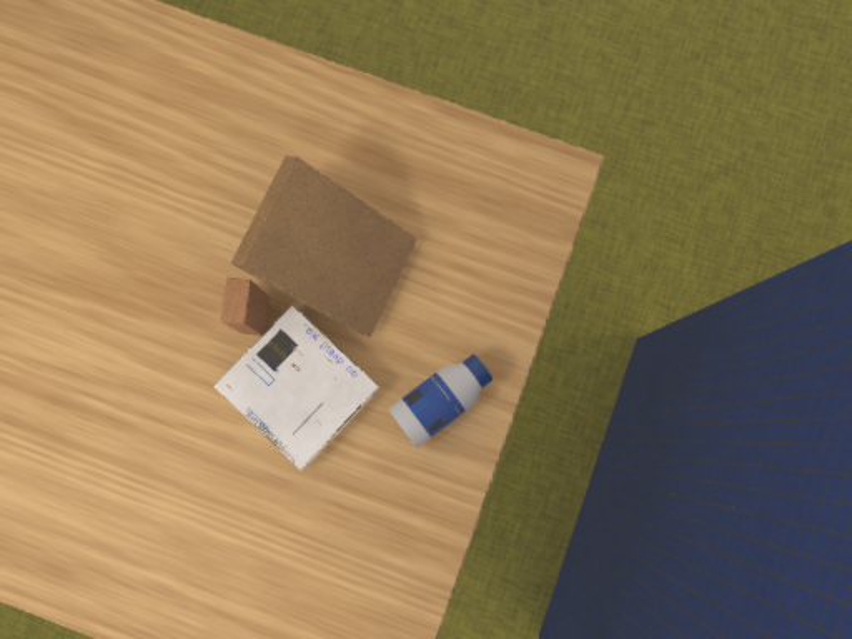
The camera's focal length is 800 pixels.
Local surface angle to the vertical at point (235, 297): 90°
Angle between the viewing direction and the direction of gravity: 8°
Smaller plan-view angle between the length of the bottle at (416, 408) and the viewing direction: 53°
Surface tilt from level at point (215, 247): 0°
